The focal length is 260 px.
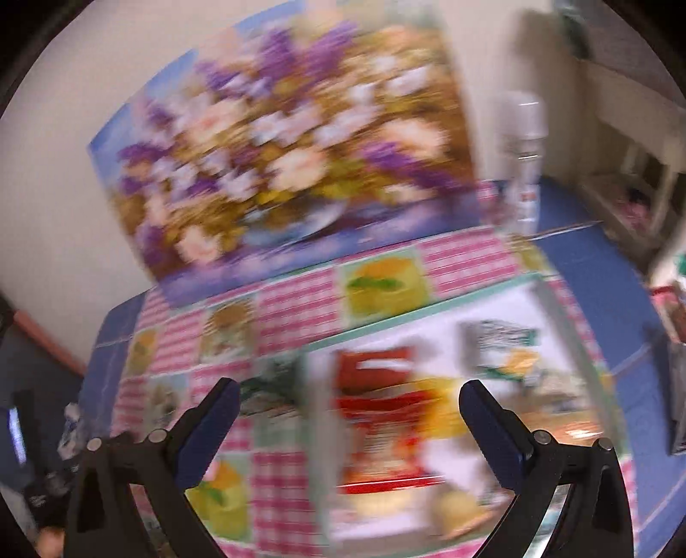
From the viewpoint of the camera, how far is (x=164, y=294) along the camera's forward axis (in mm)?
431

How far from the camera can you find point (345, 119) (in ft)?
0.885

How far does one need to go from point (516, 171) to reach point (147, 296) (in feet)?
2.508

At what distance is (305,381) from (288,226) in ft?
0.712

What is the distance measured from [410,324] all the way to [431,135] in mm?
242

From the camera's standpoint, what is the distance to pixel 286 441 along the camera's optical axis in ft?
0.828

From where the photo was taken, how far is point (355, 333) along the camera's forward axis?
0.280 m

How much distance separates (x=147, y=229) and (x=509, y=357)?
54.4 cm

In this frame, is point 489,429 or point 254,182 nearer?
point 489,429

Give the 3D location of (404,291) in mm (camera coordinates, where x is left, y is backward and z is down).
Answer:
(-72, -324, -14)

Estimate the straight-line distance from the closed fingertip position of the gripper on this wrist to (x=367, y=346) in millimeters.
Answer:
161

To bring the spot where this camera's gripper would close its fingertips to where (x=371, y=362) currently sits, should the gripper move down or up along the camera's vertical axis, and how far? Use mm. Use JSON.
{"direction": "down", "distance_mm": 21}

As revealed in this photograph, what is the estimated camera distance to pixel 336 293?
0.354 meters

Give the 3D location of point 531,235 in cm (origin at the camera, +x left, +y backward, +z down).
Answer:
(-27.3, -31.4, -10.0)

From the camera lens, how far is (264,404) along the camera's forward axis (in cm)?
27.2

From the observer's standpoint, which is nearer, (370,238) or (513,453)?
(513,453)

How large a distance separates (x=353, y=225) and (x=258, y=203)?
0.139m

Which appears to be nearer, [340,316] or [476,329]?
[476,329]

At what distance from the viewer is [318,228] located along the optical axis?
1.187 feet

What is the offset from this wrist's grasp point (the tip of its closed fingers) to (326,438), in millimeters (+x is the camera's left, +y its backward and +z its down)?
(22, -111, 100)

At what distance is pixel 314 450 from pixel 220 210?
339 mm

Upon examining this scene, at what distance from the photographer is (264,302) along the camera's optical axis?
0.384 meters

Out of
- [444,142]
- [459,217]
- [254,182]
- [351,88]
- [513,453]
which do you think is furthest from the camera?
[459,217]

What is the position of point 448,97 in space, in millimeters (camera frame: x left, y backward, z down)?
(-128, -243, -261)

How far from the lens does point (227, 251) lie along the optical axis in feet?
1.248

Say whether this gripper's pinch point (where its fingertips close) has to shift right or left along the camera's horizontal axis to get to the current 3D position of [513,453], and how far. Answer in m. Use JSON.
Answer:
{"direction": "right", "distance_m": 0.049}

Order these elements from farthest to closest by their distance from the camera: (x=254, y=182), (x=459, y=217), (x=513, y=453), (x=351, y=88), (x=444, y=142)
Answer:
(x=459, y=217) → (x=254, y=182) → (x=444, y=142) → (x=351, y=88) → (x=513, y=453)
